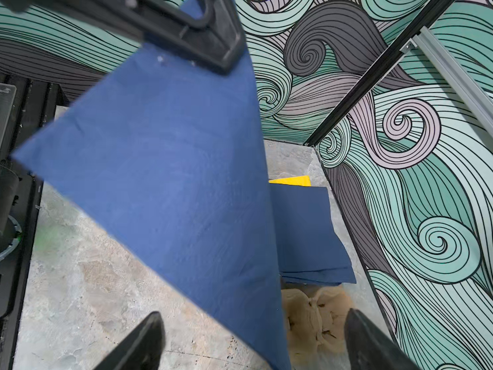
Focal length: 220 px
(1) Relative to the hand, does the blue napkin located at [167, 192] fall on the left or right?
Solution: left
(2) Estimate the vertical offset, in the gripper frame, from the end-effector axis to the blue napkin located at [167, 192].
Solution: up: 5.5cm
